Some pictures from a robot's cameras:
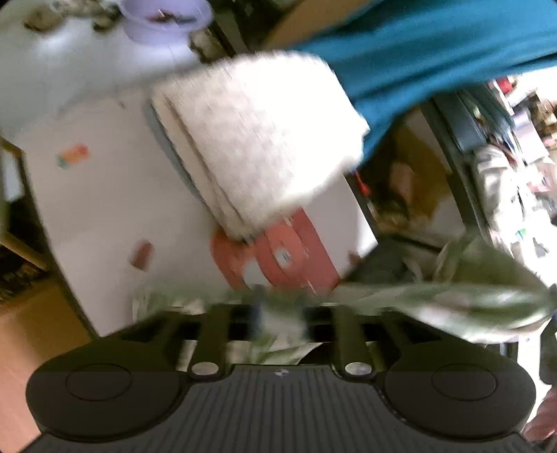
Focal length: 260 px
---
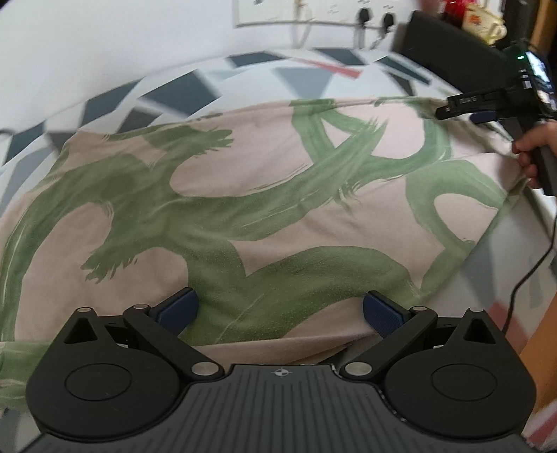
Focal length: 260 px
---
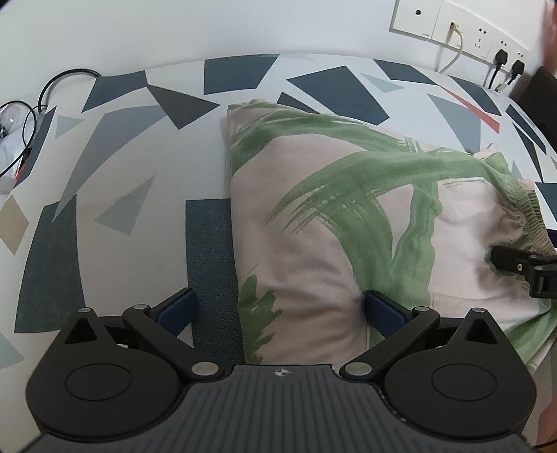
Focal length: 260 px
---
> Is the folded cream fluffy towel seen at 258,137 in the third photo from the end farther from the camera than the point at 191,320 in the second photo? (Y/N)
Y
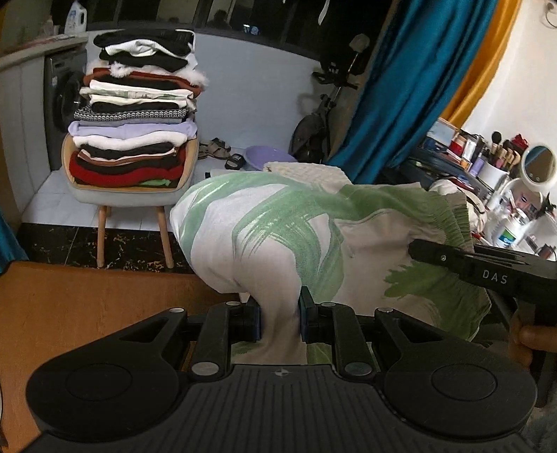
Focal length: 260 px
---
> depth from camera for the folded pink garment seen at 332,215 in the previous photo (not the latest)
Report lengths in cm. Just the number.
13.9
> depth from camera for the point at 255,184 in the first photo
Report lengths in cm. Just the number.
30.2
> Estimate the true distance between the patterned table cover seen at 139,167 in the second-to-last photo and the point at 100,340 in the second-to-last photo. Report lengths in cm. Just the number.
18.7
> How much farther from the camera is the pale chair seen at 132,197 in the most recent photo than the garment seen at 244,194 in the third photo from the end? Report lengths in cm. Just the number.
61.0
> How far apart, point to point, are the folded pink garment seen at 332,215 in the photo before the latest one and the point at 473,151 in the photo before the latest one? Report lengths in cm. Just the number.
25.8
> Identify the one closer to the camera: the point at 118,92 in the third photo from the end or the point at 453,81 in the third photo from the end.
point at 118,92 in the third photo from the end
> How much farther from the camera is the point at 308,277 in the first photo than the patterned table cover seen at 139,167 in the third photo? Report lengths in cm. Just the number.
18.5
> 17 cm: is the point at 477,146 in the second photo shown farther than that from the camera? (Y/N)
Y
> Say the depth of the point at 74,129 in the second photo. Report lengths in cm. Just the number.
27.9
